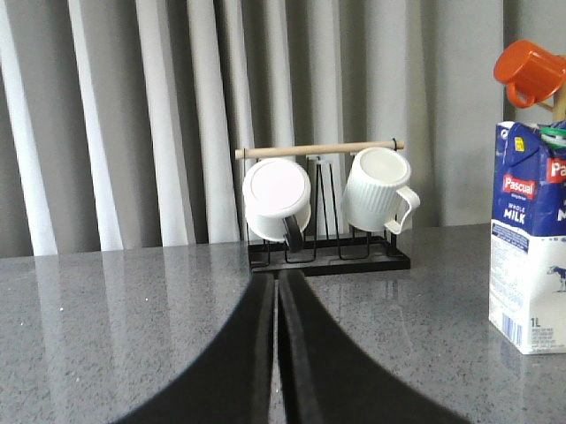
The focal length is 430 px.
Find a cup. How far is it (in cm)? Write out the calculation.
Location: (376, 189)
Opposite edges: (371, 231), (395, 152)
Apparent size = √((395 − 371)² + (231 − 152)²) = 83 px
True size ≈ 11.6 cm
Distance from the camera = focal length × true size ÷ apparent size = 430 × 11.6 ÷ 83 = 60.1 cm
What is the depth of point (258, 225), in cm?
57.6
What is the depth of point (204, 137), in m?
0.761
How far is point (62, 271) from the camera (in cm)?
67.6
